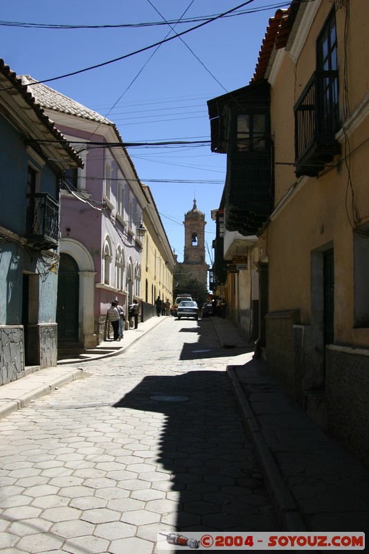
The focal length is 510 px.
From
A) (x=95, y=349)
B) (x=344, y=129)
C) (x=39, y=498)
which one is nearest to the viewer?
(x=39, y=498)

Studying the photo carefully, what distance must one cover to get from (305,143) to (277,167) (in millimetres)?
3801

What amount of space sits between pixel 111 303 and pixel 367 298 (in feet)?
49.7

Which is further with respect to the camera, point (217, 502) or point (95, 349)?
point (95, 349)

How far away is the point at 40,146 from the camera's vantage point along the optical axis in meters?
11.7

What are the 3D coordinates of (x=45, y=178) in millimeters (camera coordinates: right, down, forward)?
(-3385, -2400, 12352)

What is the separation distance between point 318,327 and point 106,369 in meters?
7.60

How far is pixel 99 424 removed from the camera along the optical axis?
23.1ft

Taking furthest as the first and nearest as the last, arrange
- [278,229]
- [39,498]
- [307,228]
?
1. [278,229]
2. [307,228]
3. [39,498]

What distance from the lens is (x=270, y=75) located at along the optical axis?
452 inches

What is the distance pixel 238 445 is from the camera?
20.3 ft

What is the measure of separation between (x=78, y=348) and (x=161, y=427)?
10.4m

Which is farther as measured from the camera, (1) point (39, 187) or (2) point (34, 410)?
(1) point (39, 187)

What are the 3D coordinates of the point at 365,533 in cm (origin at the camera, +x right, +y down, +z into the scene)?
(122, 172, 341)

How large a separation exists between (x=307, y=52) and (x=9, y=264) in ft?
21.7

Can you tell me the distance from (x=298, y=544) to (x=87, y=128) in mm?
16273

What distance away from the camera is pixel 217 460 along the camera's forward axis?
18.2ft

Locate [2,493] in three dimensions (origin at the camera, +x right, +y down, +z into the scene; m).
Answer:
(-1.56, 1.86, 4.36)

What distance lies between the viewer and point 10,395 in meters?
8.62

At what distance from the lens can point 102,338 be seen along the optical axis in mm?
18219

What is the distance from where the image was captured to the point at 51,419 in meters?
7.46

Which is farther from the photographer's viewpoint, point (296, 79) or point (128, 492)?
point (296, 79)

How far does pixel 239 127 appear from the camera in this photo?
11633 millimetres
